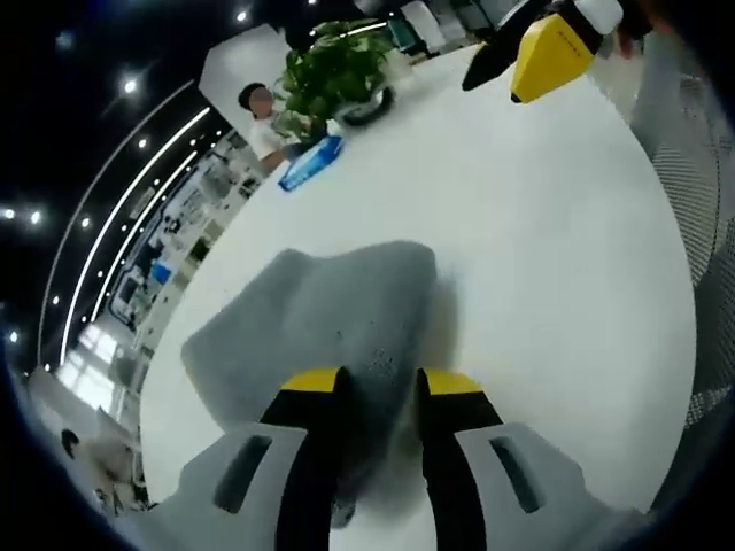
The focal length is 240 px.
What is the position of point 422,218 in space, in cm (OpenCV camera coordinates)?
(4.0, -4.4, 21.4)

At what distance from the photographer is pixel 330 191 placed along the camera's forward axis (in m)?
0.39

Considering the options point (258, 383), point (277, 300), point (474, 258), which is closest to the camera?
point (258, 383)

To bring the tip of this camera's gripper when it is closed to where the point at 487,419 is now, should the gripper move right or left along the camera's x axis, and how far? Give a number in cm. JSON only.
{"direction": "right", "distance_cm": 3.9}

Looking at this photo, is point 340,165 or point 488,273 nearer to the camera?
point 488,273

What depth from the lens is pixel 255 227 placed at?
53.7cm

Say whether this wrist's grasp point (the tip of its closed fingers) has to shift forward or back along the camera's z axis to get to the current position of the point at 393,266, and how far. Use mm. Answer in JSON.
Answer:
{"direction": "forward", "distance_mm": 23}

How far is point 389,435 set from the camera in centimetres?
10.5

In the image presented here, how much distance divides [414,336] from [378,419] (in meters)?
0.05

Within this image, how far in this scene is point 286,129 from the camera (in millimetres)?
538

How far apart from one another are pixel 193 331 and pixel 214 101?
4.42 meters

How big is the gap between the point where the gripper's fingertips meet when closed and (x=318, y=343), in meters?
0.04

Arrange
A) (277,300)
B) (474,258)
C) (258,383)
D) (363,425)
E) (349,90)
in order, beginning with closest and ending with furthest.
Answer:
(363,425)
(258,383)
(474,258)
(277,300)
(349,90)

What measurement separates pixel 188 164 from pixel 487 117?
20.468ft

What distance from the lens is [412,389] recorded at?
0.12m

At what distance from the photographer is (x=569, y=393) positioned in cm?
7.8

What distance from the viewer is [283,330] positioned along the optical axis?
159mm

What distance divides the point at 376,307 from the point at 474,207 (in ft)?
0.39

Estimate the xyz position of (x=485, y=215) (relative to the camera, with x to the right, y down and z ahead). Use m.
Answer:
(0.084, -0.041, 0.175)

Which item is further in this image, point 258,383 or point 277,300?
point 277,300

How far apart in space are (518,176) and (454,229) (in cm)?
8.0

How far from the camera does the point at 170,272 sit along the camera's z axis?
2.15m

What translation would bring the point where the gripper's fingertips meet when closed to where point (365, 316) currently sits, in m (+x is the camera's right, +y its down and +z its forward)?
(-0.004, -0.024, 0.009)

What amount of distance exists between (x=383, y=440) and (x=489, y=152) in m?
0.27

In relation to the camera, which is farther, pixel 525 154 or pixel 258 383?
pixel 525 154

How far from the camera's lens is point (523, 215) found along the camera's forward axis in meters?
0.15

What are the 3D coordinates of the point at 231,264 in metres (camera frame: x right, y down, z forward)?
(-0.332, -0.007, 0.485)
